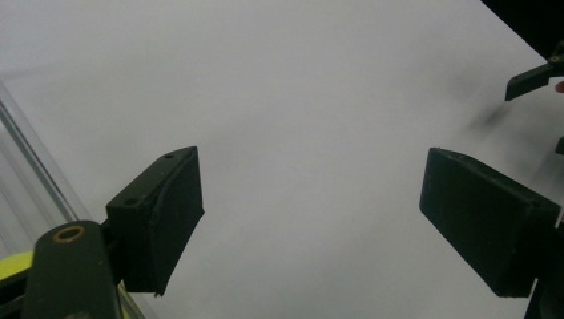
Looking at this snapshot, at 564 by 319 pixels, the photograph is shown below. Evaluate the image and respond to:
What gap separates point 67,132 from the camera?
19.5 cm

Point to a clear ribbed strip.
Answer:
(27, 165)

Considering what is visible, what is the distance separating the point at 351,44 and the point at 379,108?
0.081 meters

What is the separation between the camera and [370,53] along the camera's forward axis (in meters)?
0.316

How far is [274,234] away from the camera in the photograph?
20.7 cm

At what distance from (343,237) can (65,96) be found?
228 mm

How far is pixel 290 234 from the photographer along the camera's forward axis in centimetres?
21.1

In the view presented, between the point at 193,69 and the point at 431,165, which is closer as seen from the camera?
the point at 431,165

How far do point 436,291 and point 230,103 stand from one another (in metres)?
0.224

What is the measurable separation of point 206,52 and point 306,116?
0.104 meters

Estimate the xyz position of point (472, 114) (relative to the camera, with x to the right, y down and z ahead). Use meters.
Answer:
(0.217, -0.051, 0.327)

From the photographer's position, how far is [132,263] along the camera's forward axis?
6.9 cm

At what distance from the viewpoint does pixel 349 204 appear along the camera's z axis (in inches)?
9.22

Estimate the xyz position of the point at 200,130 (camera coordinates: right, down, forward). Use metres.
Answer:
(-0.063, -0.022, 0.222)

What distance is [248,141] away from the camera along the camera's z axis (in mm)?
230

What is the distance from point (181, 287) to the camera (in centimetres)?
17.8

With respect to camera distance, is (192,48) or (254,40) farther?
(254,40)
